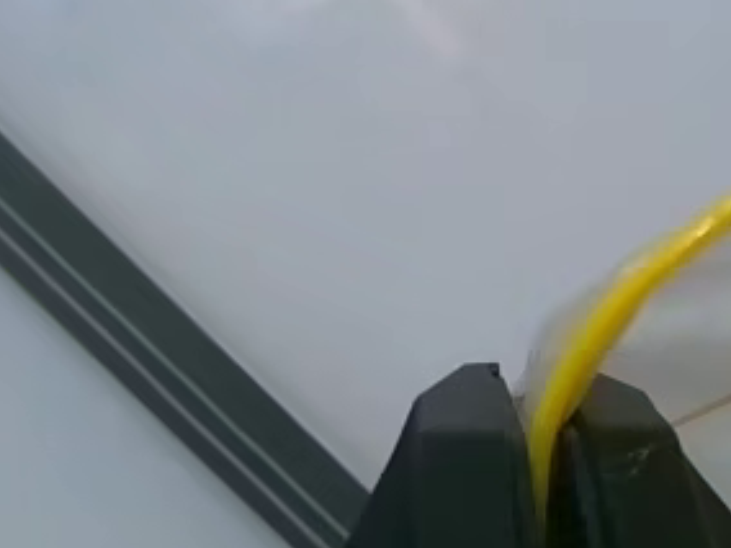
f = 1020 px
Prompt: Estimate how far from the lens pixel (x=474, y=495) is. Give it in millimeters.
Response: 71 mm.

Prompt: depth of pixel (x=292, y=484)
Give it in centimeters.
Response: 68.4 cm.

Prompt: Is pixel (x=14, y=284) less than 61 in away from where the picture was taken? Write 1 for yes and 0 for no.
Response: 1

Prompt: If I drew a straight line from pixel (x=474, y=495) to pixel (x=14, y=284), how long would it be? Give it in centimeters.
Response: 66.8 cm.

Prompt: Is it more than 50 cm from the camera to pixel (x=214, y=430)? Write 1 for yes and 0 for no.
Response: 1

